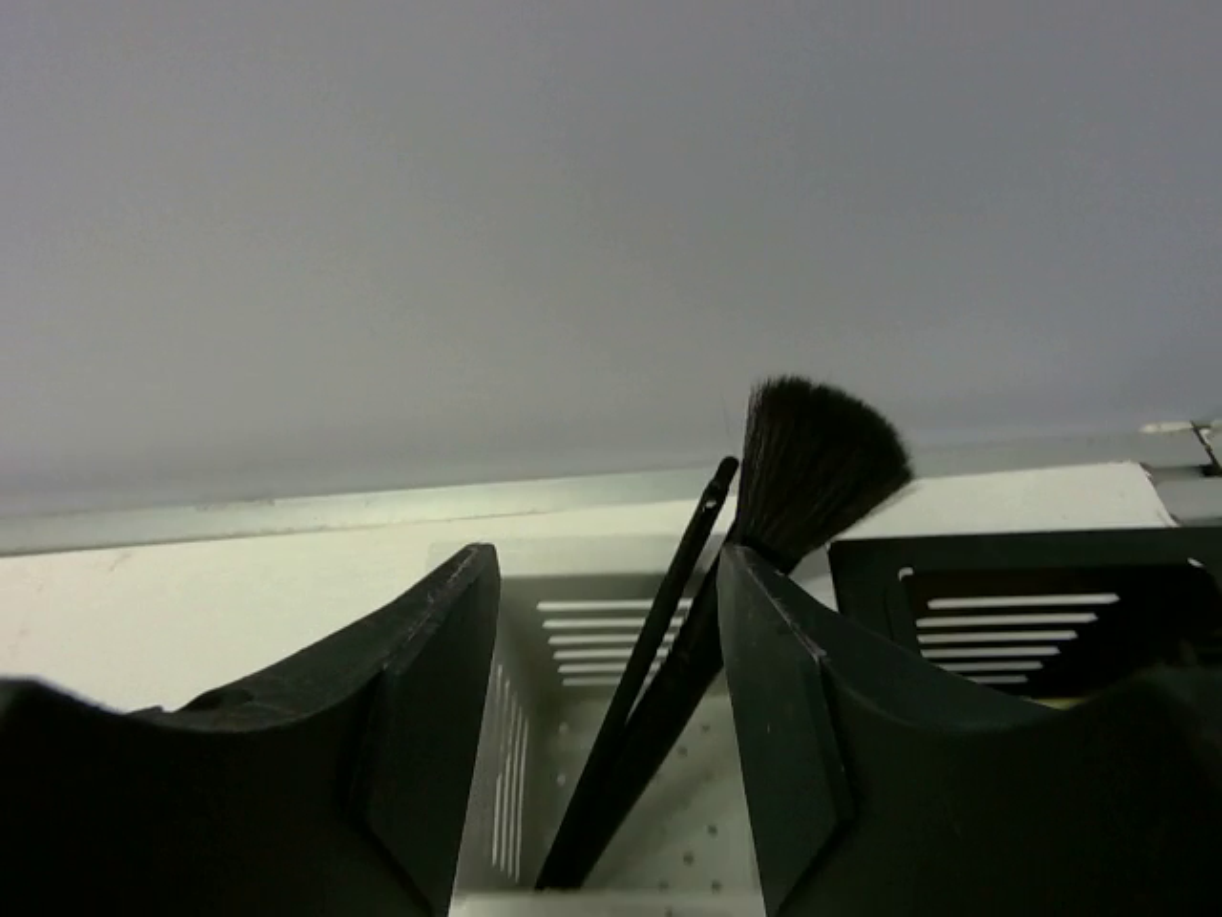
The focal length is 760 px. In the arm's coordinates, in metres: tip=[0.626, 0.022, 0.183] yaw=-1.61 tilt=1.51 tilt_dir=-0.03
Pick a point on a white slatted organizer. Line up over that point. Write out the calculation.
White slatted organizer: at (573, 661)
Spot straight below the gripper: (619, 662)
Gap right in the image ≈ -0.018 m
Gap up in the image ≈ 0.023 m
Image right, in the arm's axes = (cos(yaw), sin(yaw)) = (cos(-1.61), sin(-1.61)) = (-0.039, -0.999)
Image up, in the arm's axes = (-sin(yaw), cos(yaw)) = (0.999, -0.039)
Move = gap right × image right + gap up × image up = -0.018 × (-0.039, -0.999) + 0.023 × (0.999, -0.039) = (0.024, 0.017) m
Target = tip + move = (0.626, 0.022) + (0.024, 0.017) = (0.650, 0.039) m
Distance to move = √(0.024² + 0.017²) = 0.029 m
Lined up already (within 0.02 m)? 0.029 ≥ 0.02, so no
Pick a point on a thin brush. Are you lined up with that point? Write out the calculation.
Thin brush: at (644, 654)
Spot straight below the gripper: (619, 662)
Gap right in the image ≈ 0.006 m
Gap up in the image ≈ 0.001 m
Image right, in the arm's axes = (cos(yaw), sin(yaw)) = (cos(-1.61), sin(-1.61)) = (-0.039, -0.999)
Image up, in the arm's axes = (-sin(yaw), cos(yaw)) = (0.999, -0.039)
Move = gap right × image right + gap up × image up = 0.006 × (-0.039, -0.999) + 0.001 × (0.999, -0.039) = (0.001, -0.006) m
Target = tip + move = (0.626, 0.022) + (0.001, -0.006) = (0.627, 0.016) m
Distance to move = √(0.001² + (-0.006)²) = 0.006 m
Lined up (within 0.02 m)? 0.006 < 0.02, so yes
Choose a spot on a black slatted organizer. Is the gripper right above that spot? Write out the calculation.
Black slatted organizer: at (1041, 612)
Spot straight below the gripper: (619, 662)
Gap right in the image ≈ 0.116 m
Gap up in the image ≈ 0.019 m
Image right, in the arm's axes = (cos(yaw), sin(yaw)) = (cos(-1.61), sin(-1.61)) = (-0.039, -0.999)
Image up, in the arm's axes = (-sin(yaw), cos(yaw)) = (0.999, -0.039)
Move = gap right × image right + gap up × image up = 0.116 × (-0.039, -0.999) + 0.019 × (0.999, -0.039) = (0.014, -0.117) m
Target = tip + move = (0.626, 0.022) + (0.014, -0.117) = (0.640, -0.095) m
Distance to move = √(0.014² + (-0.117)²) = 0.118 m
Lined up (within 0.02 m)? 0.118 ≥ 0.02, so no
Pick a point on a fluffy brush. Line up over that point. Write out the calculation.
Fluffy brush: at (810, 459)
Spot straight below the gripper: (619, 662)
Gap right in the image ≈ 0.045 m
Gap up in the image ≈ 0.028 m
Image right, in the arm's axes = (cos(yaw), sin(yaw)) = (cos(-1.61), sin(-1.61)) = (-0.039, -0.999)
Image up, in the arm's axes = (-sin(yaw), cos(yaw)) = (0.999, -0.039)
Move = gap right × image right + gap up × image up = 0.045 × (-0.039, -0.999) + 0.028 × (0.999, -0.039) = (0.026, -0.046) m
Target = tip + move = (0.626, 0.022) + (0.026, -0.046) = (0.652, -0.024) m
Distance to move = √(0.026² + (-0.046)²) = 0.053 m
Lined up already (within 0.02 m)? 0.053 ≥ 0.02, so no
